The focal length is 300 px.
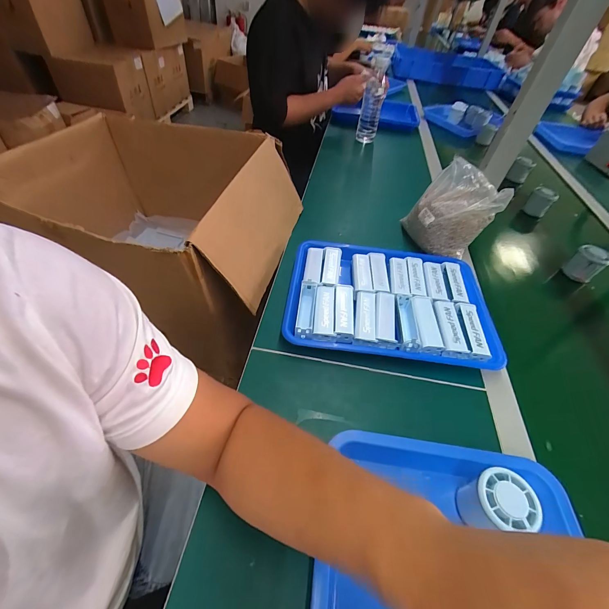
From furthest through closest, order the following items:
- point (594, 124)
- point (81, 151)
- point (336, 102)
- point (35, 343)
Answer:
point (594, 124), point (336, 102), point (81, 151), point (35, 343)

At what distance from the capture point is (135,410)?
226 millimetres

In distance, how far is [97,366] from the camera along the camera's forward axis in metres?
0.196

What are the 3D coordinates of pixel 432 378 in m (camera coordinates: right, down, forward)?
(0.190, 0.110, 0.448)

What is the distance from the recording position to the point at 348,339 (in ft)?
1.490

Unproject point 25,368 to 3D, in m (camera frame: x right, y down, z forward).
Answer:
(-0.153, 0.035, 0.165)

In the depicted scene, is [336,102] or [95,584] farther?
[336,102]

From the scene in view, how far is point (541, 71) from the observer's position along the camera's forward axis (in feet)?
1.520

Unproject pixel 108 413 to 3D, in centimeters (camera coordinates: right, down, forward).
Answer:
(-14.1, 7.8, 21.7)

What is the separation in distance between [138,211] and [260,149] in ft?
1.732

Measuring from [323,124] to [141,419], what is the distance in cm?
120.6

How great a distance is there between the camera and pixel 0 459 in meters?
0.165

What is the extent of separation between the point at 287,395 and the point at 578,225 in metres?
1.445

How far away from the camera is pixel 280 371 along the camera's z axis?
441mm

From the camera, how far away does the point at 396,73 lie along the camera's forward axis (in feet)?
5.669

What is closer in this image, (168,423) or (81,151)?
(168,423)

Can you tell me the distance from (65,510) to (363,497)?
222 millimetres

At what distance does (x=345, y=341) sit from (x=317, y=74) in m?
1.013

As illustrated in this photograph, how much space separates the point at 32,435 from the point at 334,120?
1.288 m

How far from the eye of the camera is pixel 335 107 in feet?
3.591

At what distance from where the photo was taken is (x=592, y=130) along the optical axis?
1293mm

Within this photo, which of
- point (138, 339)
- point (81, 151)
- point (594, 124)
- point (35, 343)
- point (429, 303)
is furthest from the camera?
point (594, 124)

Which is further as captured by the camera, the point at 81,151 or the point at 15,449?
the point at 81,151
